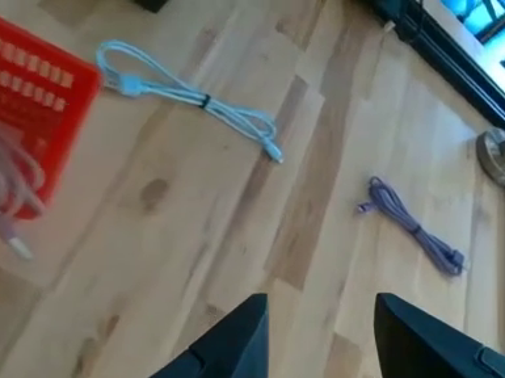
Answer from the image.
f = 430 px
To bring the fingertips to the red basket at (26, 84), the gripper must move 7.3 inches to the left, 2.1 inches up and 8.1 inches forward.
